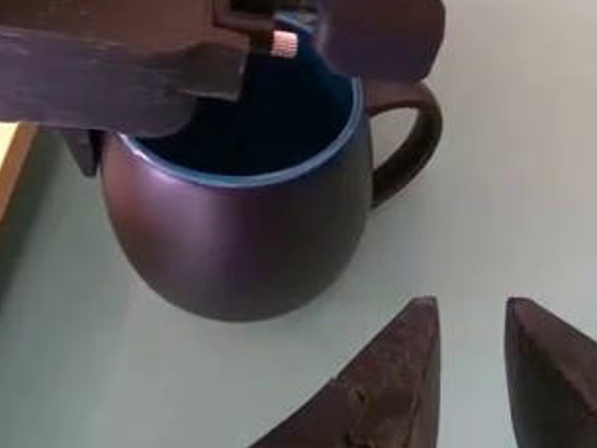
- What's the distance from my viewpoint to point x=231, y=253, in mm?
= 212
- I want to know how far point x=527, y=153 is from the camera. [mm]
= 304
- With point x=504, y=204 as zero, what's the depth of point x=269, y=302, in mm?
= -64
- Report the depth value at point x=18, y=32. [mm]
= 116
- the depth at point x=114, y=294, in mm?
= 332
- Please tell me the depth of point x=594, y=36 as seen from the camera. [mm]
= 313
